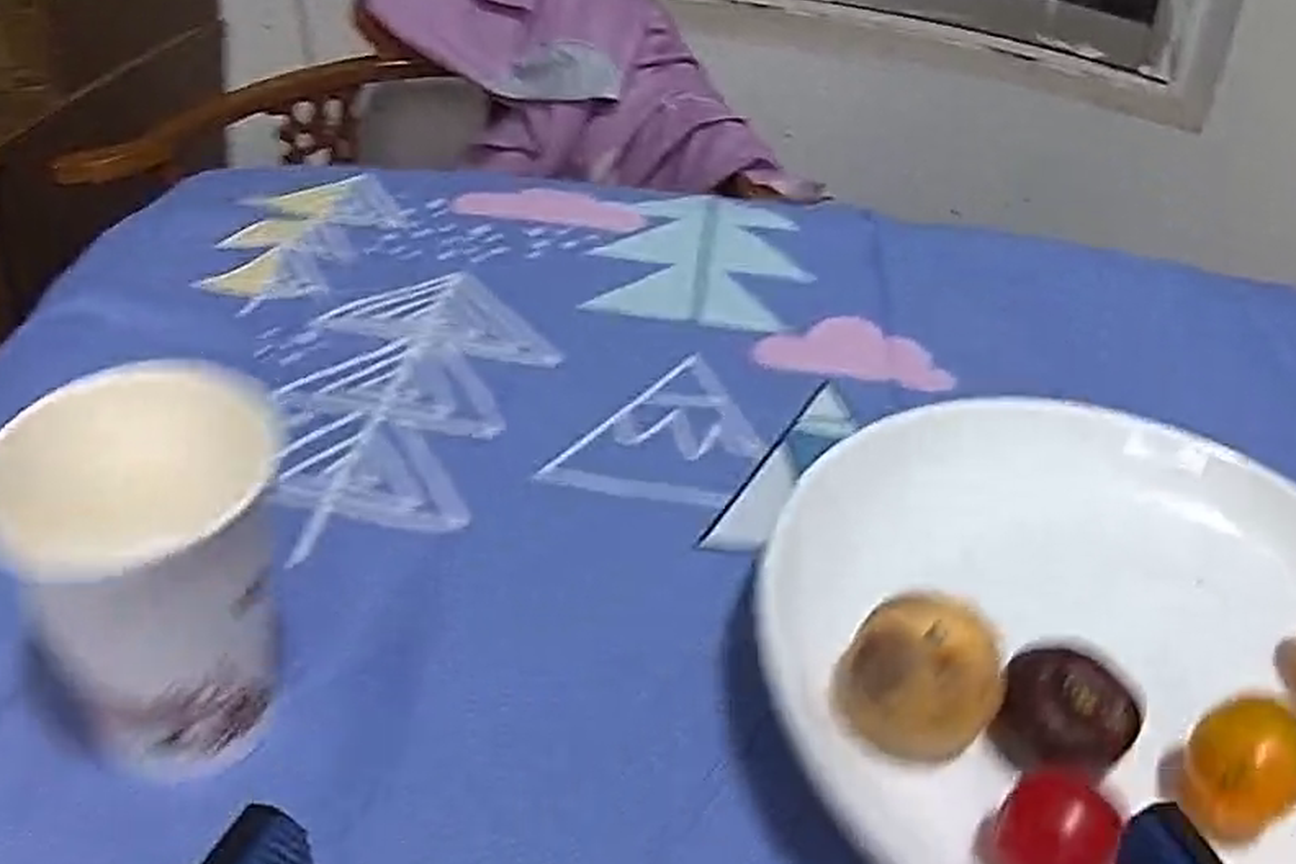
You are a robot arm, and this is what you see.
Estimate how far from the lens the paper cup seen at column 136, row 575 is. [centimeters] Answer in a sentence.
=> The paper cup seen at column 136, row 575 is at a depth of 17.7 cm.
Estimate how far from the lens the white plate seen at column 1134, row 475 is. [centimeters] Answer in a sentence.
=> The white plate seen at column 1134, row 475 is at a depth of 35.6 cm.
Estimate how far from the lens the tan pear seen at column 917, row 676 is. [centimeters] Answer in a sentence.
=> The tan pear seen at column 917, row 676 is at a depth of 24.1 cm.
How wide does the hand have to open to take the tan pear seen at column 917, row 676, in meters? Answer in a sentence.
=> The breadth of the tan pear seen at column 917, row 676 is about 0.041 m.
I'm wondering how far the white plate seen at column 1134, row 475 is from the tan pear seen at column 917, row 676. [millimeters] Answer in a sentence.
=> In the real scene, the tan pear seen at column 917, row 676 and the white plate seen at column 1134, row 475 are separated by 169 mm, point to point.
